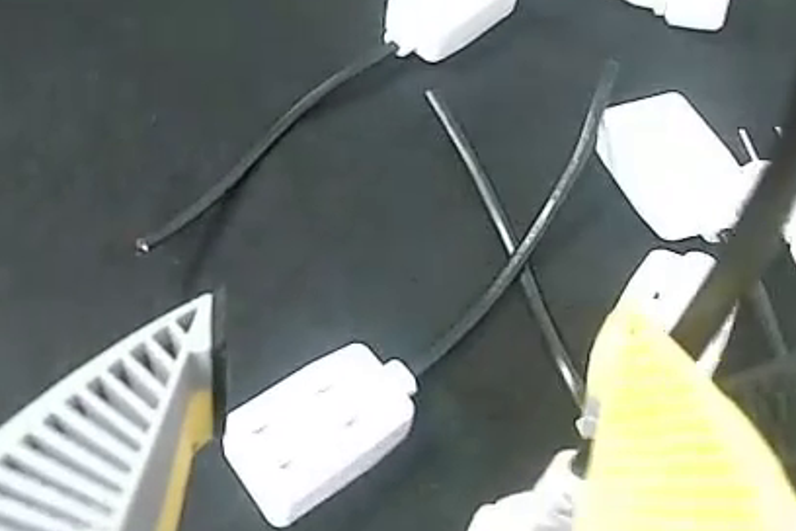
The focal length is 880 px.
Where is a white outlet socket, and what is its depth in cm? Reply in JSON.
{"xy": [315, 434], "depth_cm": 23.2}
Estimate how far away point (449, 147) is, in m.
0.303
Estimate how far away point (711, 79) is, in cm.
31.4
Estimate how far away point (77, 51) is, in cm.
33.2
